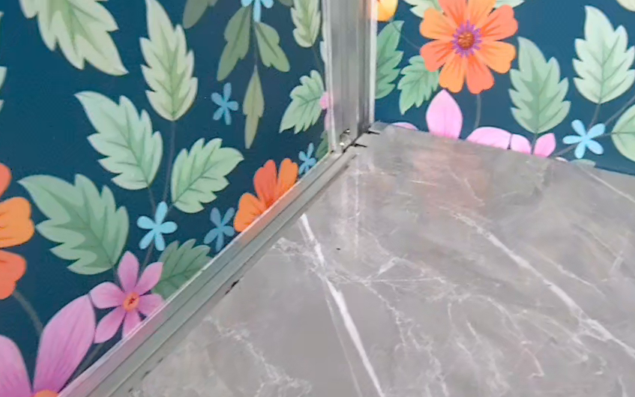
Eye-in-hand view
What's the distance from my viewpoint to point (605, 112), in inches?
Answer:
16.6 in
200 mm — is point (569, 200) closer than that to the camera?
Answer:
no
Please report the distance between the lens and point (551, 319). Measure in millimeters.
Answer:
272 mm
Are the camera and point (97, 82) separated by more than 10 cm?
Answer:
yes
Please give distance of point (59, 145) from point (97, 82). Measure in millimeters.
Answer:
41 mm
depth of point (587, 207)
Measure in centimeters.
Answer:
36.1 cm
